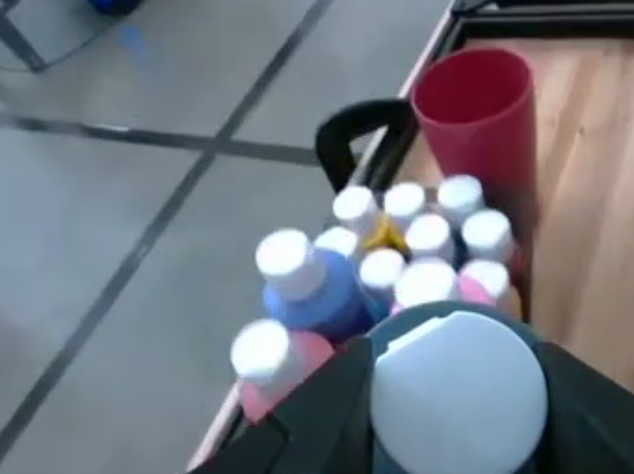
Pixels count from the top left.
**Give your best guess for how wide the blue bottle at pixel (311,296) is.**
~4.8 centimeters

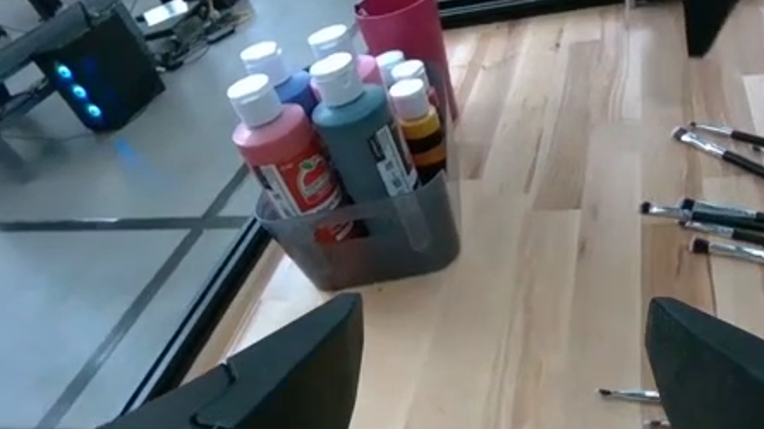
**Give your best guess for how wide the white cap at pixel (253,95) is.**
~2.6 centimeters

